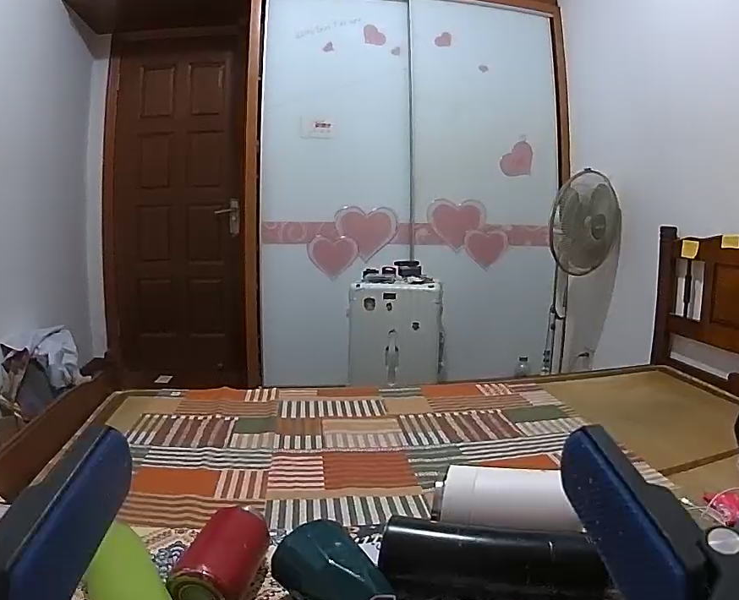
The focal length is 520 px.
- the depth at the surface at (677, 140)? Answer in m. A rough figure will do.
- 1.61 m
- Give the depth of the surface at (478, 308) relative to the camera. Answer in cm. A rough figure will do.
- 247 cm
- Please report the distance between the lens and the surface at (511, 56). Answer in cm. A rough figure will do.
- 232 cm
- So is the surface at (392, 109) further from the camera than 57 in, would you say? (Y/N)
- Y
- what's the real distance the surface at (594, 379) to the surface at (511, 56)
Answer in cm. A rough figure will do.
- 164 cm
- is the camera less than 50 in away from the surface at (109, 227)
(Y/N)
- N
